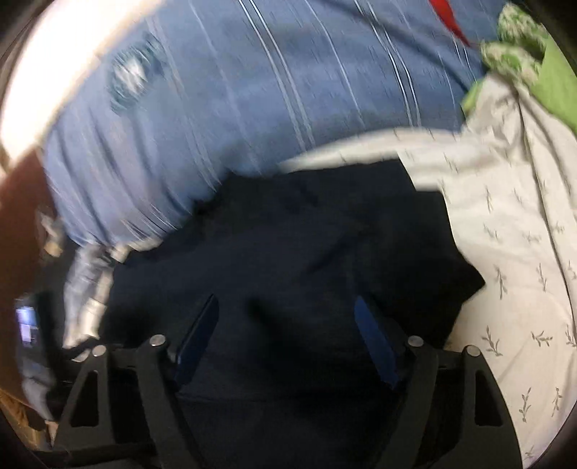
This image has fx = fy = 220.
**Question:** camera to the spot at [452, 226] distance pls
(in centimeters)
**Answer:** 16.0 centimeters

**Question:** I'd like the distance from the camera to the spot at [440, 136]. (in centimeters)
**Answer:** 23.1 centimeters

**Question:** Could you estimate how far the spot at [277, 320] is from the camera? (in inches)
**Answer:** 5.4 inches

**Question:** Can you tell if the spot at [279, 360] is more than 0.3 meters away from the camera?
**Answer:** no

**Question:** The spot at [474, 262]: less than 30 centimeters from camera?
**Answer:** yes

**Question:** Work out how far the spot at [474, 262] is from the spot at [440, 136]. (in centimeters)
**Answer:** 19.9 centimeters

